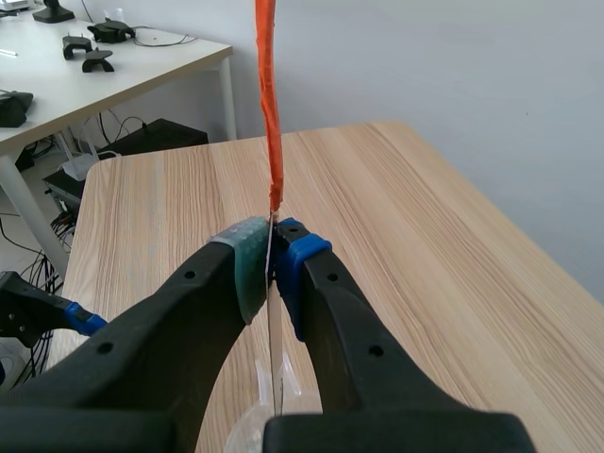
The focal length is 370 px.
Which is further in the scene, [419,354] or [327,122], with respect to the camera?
[327,122]

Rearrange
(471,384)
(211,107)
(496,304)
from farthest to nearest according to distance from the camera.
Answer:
1. (211,107)
2. (496,304)
3. (471,384)

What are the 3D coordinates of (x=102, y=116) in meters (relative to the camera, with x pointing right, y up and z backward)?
(-0.696, 0.366, -1.237)

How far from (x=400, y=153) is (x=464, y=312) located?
1.101 ft

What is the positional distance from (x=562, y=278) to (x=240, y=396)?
414 mm

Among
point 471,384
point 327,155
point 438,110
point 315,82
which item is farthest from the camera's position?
point 315,82

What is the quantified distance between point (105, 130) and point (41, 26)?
1.113ft

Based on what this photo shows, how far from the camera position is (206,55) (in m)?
0.953

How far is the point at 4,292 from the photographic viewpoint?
27.3cm

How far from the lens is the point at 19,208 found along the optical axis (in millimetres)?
735

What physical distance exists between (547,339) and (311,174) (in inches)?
15.48

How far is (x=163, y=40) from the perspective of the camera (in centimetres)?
103.8

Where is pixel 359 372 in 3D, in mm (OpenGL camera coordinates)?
(8, -24, -60)

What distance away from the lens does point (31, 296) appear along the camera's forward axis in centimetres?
27.7

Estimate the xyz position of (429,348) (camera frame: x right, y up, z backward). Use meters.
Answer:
(0.128, -0.131, -0.388)

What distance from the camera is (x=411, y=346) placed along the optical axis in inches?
15.27

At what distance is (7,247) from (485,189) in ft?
5.379

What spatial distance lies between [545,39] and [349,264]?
1.936 feet

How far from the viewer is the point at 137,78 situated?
835 millimetres

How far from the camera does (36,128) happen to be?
0.683m

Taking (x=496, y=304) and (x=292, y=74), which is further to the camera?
(x=292, y=74)

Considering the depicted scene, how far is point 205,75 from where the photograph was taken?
3.396 ft

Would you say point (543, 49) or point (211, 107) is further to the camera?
point (211, 107)
